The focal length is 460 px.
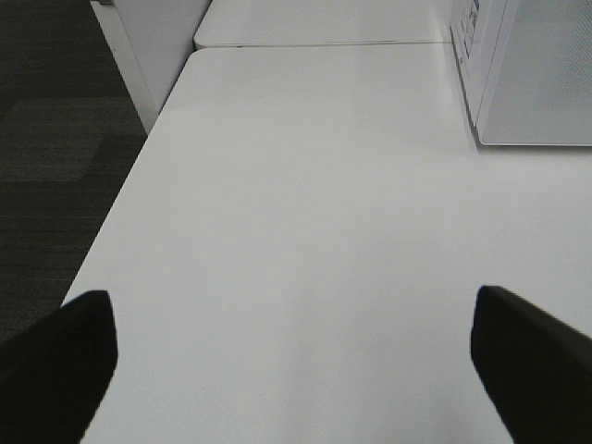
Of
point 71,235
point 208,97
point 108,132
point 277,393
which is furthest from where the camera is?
point 108,132

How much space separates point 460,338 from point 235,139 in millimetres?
309

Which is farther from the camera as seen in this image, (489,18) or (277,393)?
(489,18)

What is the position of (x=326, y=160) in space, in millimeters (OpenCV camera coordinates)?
(34, -44, 478)

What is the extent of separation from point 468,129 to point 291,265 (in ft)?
0.823

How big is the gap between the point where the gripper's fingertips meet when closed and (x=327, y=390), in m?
0.224

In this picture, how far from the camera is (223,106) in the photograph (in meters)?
0.558

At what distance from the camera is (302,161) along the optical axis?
480mm

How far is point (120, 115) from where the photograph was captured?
194.8cm

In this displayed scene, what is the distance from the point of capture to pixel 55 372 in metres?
0.092

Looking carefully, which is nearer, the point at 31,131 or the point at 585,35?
the point at 585,35

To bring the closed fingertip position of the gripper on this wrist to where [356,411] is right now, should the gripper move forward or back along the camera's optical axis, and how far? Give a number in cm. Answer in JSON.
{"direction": "forward", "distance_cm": 18.8}

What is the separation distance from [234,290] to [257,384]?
0.081 metres

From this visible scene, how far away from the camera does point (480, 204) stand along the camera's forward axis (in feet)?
1.377

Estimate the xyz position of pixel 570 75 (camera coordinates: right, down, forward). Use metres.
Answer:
(0.233, -0.107, 0.390)

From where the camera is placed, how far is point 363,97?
0.546 metres

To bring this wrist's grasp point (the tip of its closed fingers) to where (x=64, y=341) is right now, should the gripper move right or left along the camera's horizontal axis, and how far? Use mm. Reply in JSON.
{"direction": "left", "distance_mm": 48}

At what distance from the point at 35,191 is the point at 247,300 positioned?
5.236ft

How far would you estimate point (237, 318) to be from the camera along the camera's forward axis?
0.363 meters

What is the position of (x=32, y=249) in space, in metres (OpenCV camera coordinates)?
(-0.849, 0.153, 1.497)

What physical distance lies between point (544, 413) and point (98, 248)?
0.405 m

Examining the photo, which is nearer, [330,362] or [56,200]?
[330,362]

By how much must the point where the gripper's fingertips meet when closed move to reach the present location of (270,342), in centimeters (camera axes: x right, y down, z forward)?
(-1.8, 7.5, 22.7)

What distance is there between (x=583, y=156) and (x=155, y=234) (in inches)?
16.42

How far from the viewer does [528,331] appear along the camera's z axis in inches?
3.80

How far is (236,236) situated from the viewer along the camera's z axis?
0.420 meters

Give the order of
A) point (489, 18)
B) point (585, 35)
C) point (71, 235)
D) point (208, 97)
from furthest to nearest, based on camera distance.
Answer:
1. point (71, 235)
2. point (208, 97)
3. point (489, 18)
4. point (585, 35)
